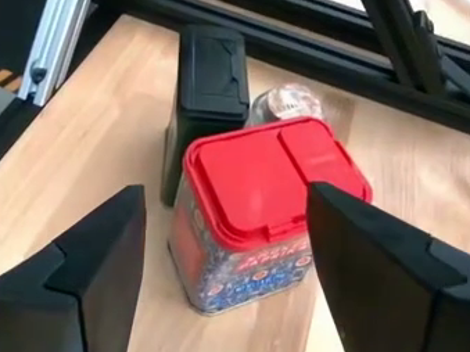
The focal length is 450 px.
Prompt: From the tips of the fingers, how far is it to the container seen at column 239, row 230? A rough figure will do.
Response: 2 inches

